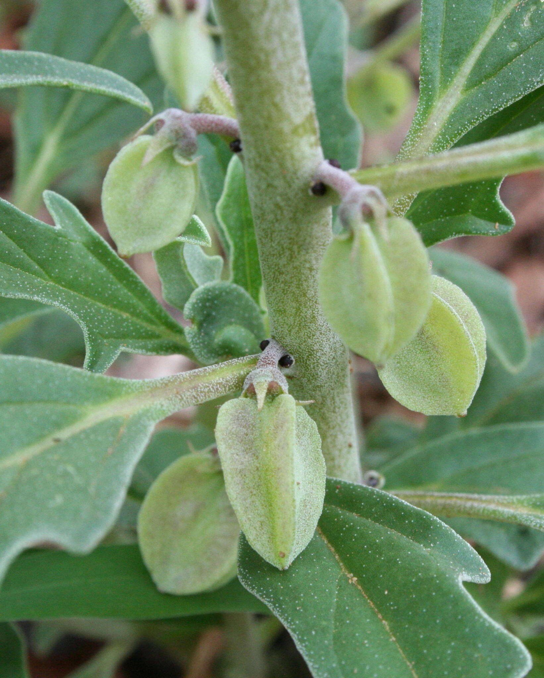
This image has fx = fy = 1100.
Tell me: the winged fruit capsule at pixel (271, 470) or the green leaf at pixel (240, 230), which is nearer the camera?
The winged fruit capsule
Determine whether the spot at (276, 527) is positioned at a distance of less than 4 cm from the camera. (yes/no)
No
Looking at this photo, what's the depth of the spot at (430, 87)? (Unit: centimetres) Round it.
About 10 cm
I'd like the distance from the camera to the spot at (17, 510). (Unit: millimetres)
About 78 mm
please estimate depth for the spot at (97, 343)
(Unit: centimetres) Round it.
About 10 cm
